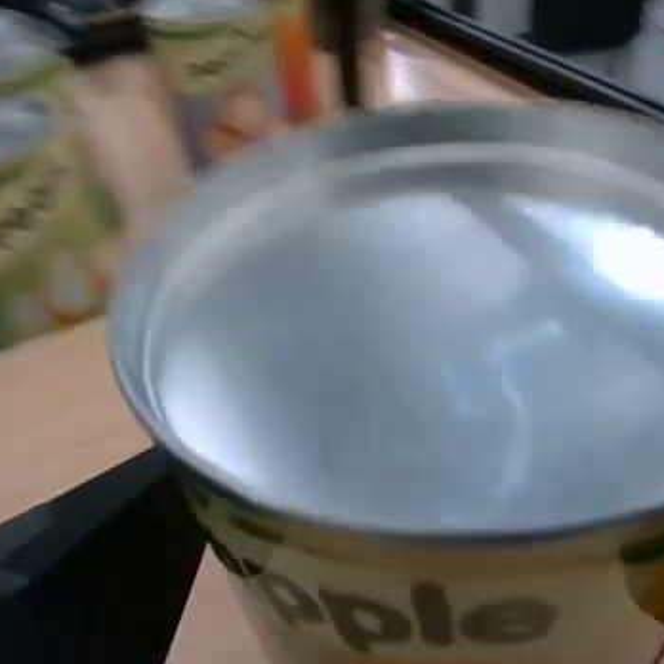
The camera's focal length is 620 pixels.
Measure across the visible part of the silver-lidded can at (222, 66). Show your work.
Physical size ≈ 6.4 cm
Opposite edges: (168, 85), (276, 48)
Apparent size = √((276 − 168)² + (85 − 48)²) = 114 px
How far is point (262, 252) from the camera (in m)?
0.097
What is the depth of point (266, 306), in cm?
8.9
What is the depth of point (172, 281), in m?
0.090
